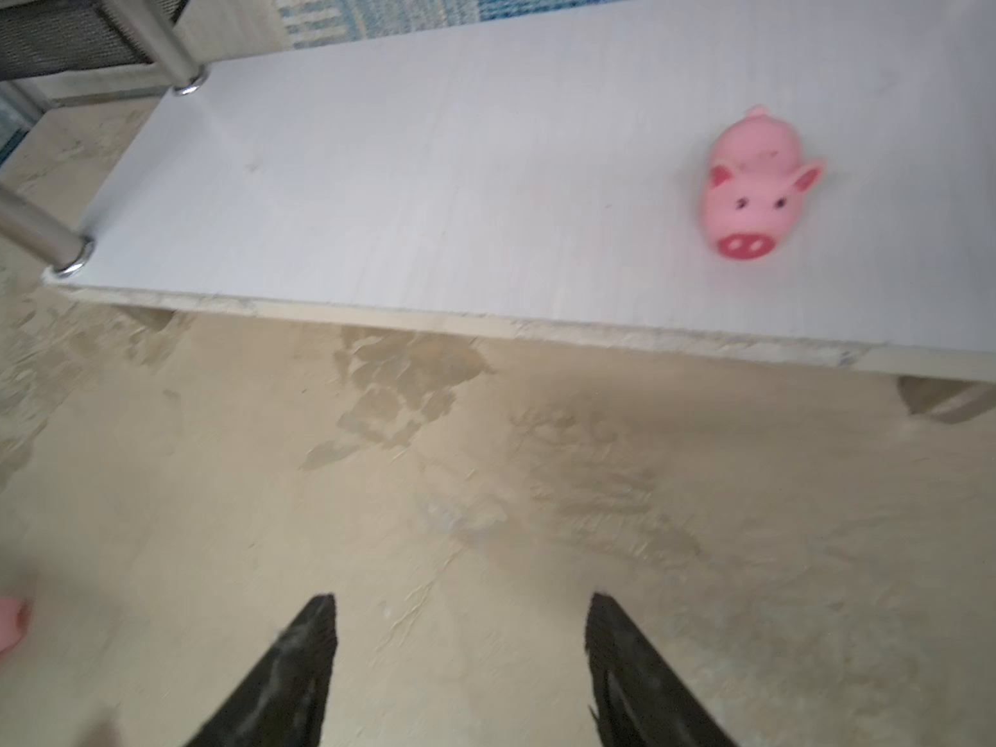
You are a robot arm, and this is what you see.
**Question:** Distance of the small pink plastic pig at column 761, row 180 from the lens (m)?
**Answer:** 0.143 m

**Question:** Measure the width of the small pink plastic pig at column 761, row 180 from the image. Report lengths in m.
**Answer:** 0.034 m

